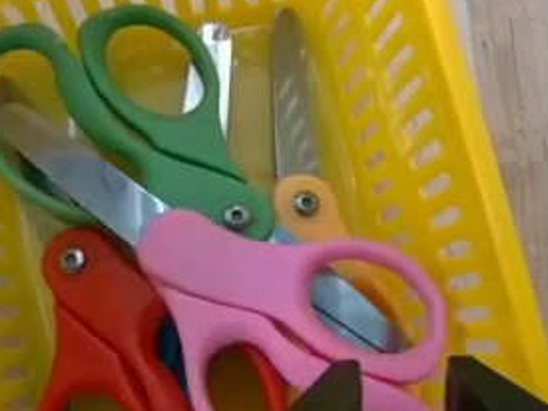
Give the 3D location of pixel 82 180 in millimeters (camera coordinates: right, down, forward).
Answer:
(-42, -5, 149)

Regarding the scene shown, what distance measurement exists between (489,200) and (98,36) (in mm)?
94

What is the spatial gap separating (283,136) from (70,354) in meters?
0.07

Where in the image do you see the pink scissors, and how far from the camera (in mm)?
(279, 296), 133 mm

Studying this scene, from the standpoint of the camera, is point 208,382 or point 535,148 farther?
point 535,148

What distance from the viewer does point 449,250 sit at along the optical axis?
133 millimetres

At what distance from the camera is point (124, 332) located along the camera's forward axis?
14.2 centimetres

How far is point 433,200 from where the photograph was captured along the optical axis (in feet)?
0.45

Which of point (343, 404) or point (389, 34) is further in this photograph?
point (389, 34)

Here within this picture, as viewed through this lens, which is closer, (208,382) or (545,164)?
(208,382)

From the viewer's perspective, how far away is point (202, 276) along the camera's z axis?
13.7cm

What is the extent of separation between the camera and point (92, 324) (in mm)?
143

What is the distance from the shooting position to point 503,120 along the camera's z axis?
0.18 metres

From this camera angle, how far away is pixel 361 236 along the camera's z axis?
172 millimetres

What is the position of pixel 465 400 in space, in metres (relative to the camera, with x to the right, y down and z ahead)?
(0.027, 0.027, 0.085)

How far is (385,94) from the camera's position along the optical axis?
0.487 ft

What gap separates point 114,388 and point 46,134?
5.8cm

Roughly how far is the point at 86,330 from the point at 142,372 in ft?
0.05
